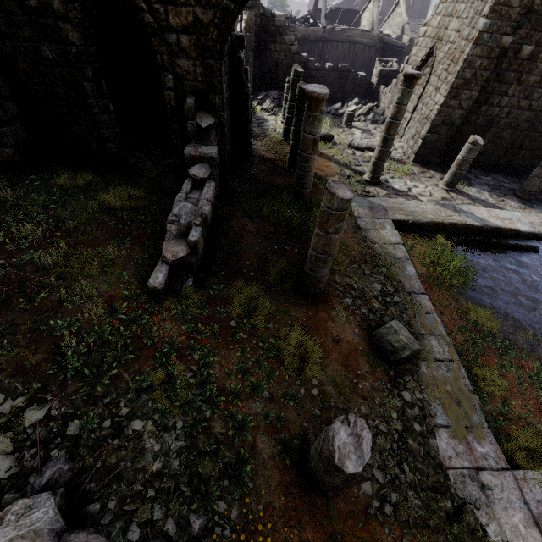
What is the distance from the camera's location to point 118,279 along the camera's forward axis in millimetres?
4816

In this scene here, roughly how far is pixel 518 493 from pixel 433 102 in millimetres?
14231

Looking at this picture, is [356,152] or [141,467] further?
[356,152]

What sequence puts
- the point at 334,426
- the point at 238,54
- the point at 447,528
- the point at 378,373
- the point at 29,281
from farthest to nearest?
1. the point at 238,54
2. the point at 378,373
3. the point at 29,281
4. the point at 447,528
5. the point at 334,426

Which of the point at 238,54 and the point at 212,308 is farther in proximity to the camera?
the point at 238,54

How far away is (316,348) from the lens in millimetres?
5020

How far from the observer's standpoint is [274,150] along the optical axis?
12.4 meters

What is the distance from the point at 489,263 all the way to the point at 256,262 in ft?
26.5

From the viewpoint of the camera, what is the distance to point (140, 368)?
3992mm

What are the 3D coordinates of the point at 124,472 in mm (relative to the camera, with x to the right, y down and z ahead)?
(-1799, 2463, 3318)

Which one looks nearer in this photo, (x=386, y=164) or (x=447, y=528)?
(x=447, y=528)

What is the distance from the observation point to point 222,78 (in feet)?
20.5

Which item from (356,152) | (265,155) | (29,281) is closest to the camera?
(29,281)

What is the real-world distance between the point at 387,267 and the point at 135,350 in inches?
263

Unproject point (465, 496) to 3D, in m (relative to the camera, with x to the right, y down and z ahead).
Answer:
(3.03, 3.52, 4.23)

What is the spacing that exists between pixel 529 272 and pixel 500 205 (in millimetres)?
3938

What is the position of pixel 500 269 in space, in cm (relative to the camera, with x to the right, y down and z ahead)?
(754, -4, 889)

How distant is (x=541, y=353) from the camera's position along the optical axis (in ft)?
21.5

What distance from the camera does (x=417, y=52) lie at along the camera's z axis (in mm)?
14656

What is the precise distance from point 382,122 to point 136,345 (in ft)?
63.5

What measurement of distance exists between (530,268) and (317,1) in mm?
30873

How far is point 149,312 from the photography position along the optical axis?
180 inches

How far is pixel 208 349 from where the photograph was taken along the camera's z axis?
4.50 m
